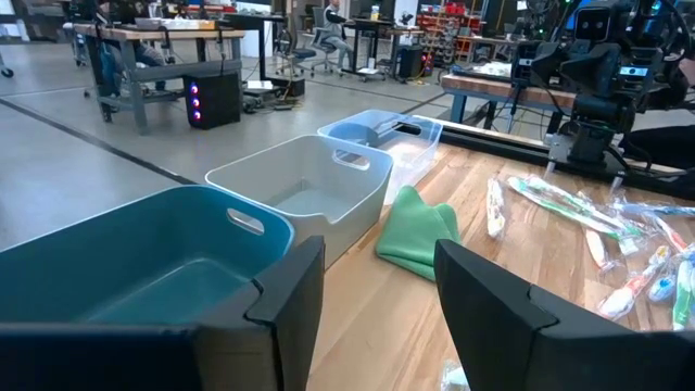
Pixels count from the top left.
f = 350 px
Looking down the gripper's axis, the fingertips are behind the green cloth at pixel x=420, y=223 by 29 cm.
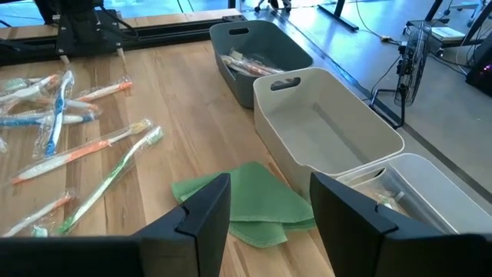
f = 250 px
Looking down the gripper's axis, the fingertips are behind the toothbrush at pixel x=154, y=135 by 26 cm.
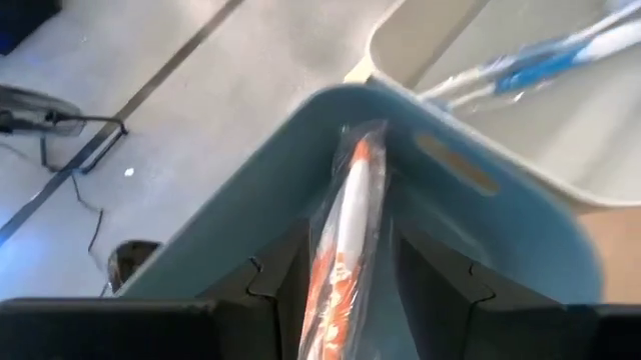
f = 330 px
Looking down the gripper's axis, the fingertips are behind the white bin at pixel x=566, y=133 by 10 cm.
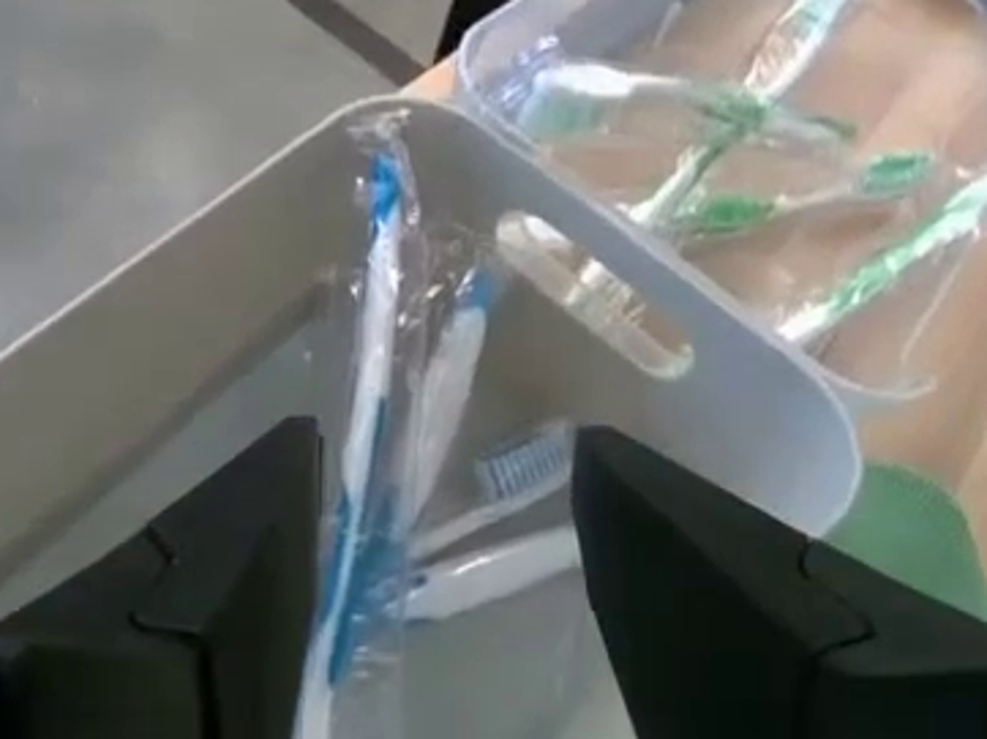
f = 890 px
Looking down the gripper's axis, the fingertips are behind the green cloth at pixel x=903, y=533 by 9 cm.
